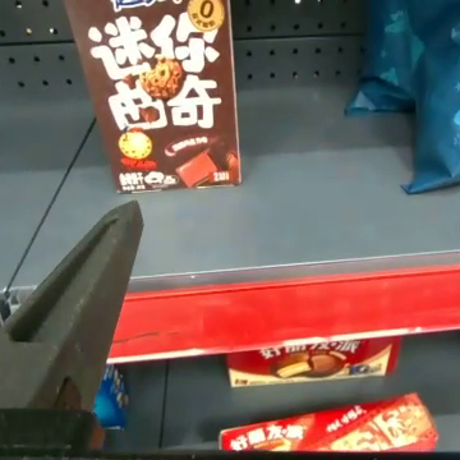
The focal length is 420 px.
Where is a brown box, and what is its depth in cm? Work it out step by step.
Position in the image: (153, 44)
Edges: (91, 96), (234, 86)
Apparent span = sqrt((234 - 91)^2 + (96 - 86)^2) = 143 px
Physical span ≈ 9.4 cm
Depth = focal length * physical span / apparent span = 420 * 9.4 / 143 = 27.6 cm
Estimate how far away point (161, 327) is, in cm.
24.0
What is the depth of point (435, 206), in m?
0.29
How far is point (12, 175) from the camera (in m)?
0.34
